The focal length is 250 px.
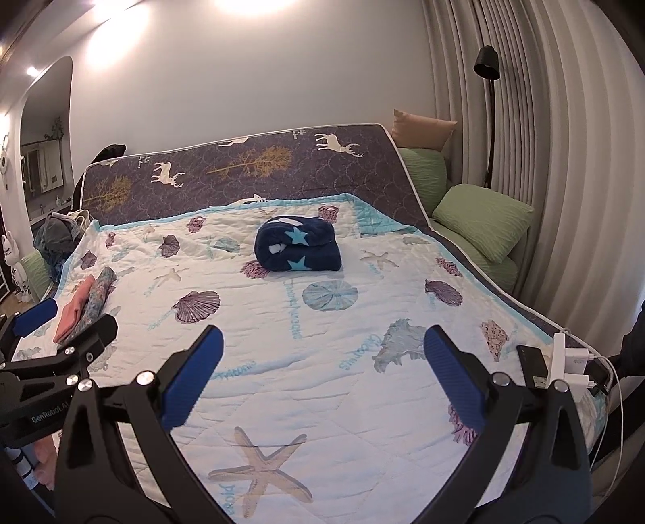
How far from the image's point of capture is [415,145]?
1291 mm

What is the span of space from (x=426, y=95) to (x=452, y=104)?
0.227 metres

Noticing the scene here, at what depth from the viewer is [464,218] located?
100.6 centimetres

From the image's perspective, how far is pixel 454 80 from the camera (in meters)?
1.093

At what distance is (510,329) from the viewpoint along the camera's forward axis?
1.402ft

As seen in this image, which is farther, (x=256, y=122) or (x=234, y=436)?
(x=256, y=122)

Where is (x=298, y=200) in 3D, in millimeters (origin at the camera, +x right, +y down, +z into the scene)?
(-107, -243, 1074)

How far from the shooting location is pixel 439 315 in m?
0.463

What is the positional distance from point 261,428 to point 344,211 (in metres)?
0.935

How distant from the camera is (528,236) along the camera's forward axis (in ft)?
2.727

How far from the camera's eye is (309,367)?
32.3 cm

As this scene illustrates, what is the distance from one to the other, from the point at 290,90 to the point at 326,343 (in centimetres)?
144.7

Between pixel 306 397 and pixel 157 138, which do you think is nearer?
pixel 306 397

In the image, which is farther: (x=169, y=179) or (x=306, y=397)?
(x=169, y=179)

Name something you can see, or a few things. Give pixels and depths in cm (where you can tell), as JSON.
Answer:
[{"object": "black floor lamp", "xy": [487, 68]}, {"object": "dark mattress", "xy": [242, 169], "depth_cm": 118.4}, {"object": "ribbed curtain", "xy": [564, 161]}, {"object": "white charger block", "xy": [572, 363]}, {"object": "dark phone", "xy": [533, 364]}]

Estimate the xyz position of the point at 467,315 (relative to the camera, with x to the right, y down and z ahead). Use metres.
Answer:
(0.324, 0.132, 0.477)

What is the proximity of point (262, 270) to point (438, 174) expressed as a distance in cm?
119.9

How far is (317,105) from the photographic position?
1303 millimetres
